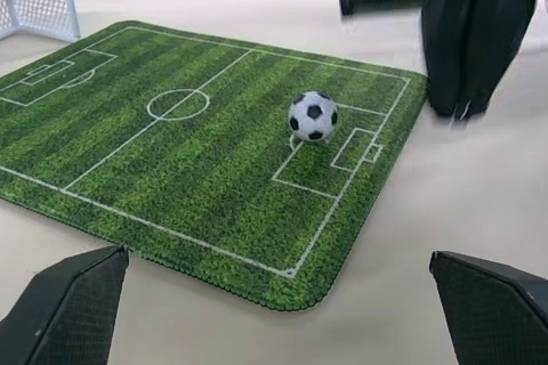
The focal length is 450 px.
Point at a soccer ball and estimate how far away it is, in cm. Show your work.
Position in the image: (312, 114)
Opposite edges: (313, 91), (313, 140)
Size in the image = 140 - 91 = 49 px
Physical size ≈ 2.2 cm
Distance = focal length * physical size / size in the image = 450 * 2.2 / 49 = 20.2 cm
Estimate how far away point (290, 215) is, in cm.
17.1
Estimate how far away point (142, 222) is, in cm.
16.9
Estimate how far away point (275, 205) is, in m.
0.17
